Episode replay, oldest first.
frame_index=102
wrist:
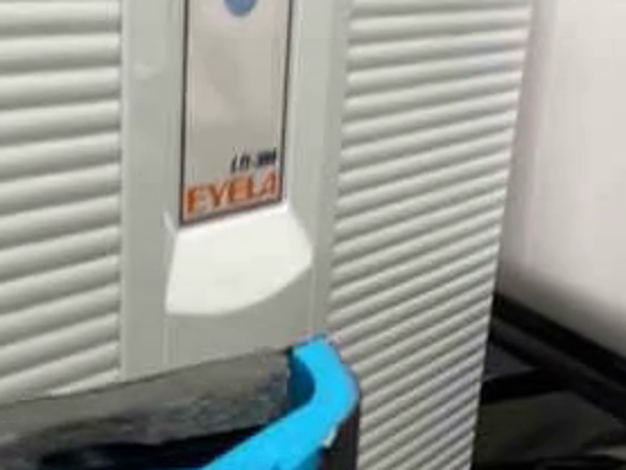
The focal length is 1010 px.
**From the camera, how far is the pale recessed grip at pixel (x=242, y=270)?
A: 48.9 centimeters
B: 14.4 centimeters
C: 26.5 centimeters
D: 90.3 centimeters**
C

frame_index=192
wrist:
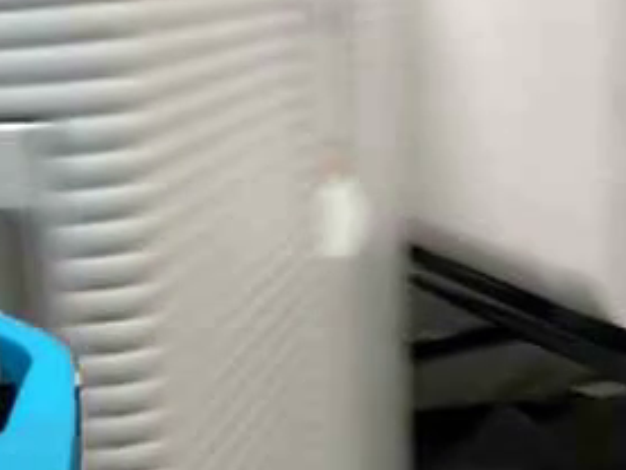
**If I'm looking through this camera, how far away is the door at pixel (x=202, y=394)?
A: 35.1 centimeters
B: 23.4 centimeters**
B

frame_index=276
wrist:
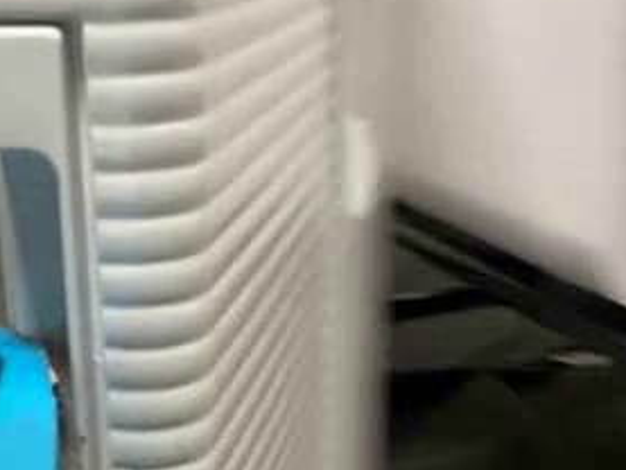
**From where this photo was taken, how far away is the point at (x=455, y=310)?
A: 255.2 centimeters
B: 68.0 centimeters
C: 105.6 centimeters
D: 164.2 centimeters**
B

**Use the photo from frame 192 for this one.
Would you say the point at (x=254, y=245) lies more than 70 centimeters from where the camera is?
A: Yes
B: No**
B

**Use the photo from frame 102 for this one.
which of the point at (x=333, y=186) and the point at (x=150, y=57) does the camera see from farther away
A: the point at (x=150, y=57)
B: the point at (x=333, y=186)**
B

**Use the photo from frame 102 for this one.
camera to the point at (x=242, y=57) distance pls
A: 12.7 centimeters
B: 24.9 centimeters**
B

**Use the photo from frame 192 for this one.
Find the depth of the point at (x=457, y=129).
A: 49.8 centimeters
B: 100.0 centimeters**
A

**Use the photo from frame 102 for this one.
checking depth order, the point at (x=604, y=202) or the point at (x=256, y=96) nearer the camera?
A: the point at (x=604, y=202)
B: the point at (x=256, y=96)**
B

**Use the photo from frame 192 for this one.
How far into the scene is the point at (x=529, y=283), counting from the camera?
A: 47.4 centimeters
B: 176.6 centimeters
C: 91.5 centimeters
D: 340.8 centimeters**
A

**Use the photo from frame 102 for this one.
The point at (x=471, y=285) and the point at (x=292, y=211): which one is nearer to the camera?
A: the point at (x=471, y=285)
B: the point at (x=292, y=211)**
B

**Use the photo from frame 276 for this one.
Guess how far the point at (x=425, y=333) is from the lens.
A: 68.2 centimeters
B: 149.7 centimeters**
A

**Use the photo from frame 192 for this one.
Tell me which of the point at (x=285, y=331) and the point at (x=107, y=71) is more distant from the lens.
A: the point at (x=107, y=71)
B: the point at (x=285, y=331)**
B

